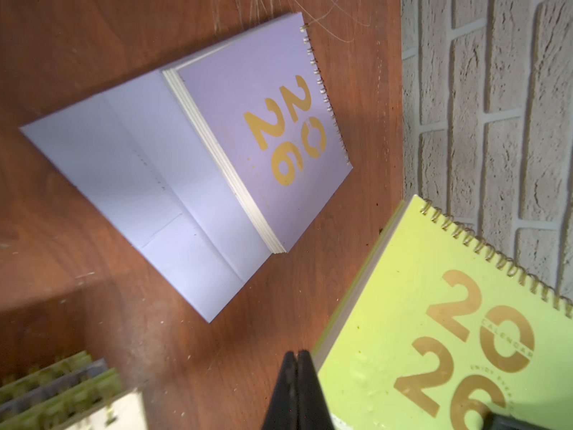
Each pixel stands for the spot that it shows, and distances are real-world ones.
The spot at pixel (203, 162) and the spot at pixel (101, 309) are eleven centimetres apart.
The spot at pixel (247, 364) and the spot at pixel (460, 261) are nineteen centimetres apart.
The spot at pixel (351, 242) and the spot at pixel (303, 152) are fourteen centimetres apart.
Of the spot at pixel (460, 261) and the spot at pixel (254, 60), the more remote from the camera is the spot at pixel (254, 60).
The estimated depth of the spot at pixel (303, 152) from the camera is twenty-three centimetres.
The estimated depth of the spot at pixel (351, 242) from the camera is thirty-one centimetres.
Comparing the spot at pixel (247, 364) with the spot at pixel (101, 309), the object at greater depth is the spot at pixel (247, 364).
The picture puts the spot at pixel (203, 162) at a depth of eighteen centimetres.
